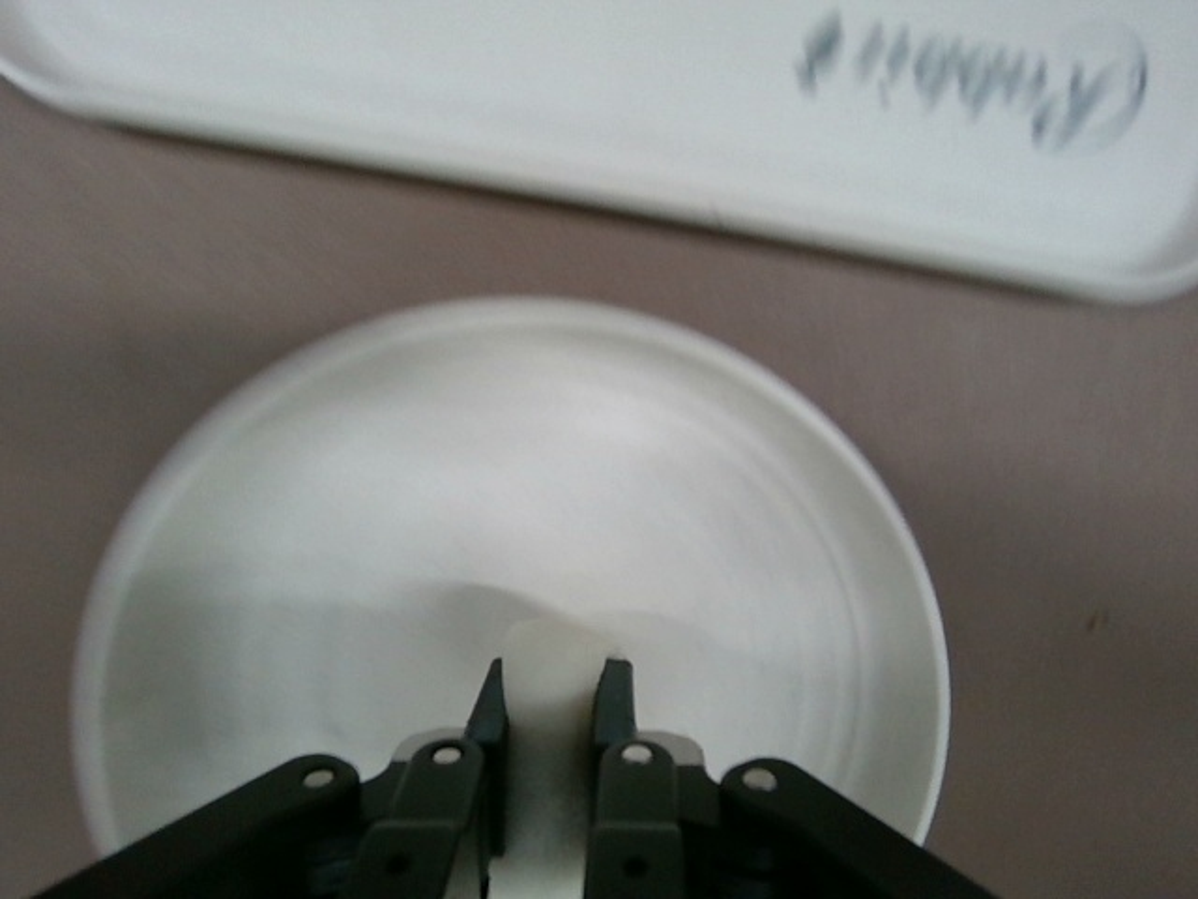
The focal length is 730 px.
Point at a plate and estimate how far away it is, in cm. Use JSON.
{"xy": [468, 469], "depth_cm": 17.6}
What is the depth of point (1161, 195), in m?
0.18
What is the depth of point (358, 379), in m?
0.17
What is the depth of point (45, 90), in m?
0.16
